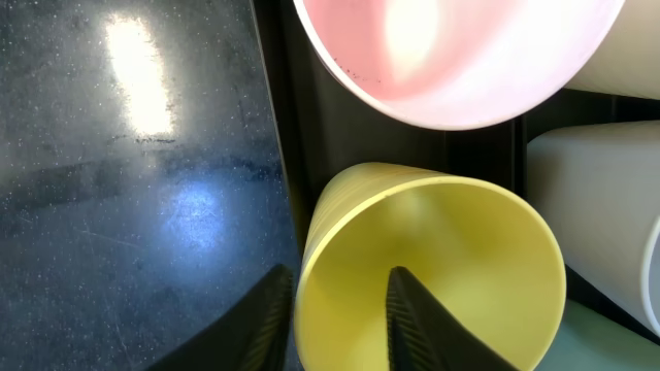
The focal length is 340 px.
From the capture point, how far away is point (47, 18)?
0.14 meters

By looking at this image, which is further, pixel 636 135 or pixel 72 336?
pixel 72 336

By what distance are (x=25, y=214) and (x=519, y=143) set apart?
0.22 m

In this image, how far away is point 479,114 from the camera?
8.5 centimetres

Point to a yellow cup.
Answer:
(433, 269)

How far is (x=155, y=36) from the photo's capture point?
14.4 cm

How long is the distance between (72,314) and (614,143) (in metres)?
0.25

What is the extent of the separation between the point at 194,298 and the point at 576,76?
0.636 feet

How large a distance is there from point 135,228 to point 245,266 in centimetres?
5.6

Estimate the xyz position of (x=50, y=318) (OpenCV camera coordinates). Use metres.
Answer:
(-0.134, 0.065, 0.163)

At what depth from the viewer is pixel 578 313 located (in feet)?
0.58

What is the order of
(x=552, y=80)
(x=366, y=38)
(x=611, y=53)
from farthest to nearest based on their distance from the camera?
1. (x=366, y=38)
2. (x=611, y=53)
3. (x=552, y=80)

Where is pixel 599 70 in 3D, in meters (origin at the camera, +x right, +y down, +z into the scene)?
(0.093, -0.039, 0.112)

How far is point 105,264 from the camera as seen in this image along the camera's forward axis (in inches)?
6.35

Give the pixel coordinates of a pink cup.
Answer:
(454, 52)

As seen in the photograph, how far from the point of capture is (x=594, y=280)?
119mm

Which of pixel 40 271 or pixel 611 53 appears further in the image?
pixel 40 271

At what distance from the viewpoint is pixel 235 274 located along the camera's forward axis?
0.560 ft

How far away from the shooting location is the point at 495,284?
0.376 ft
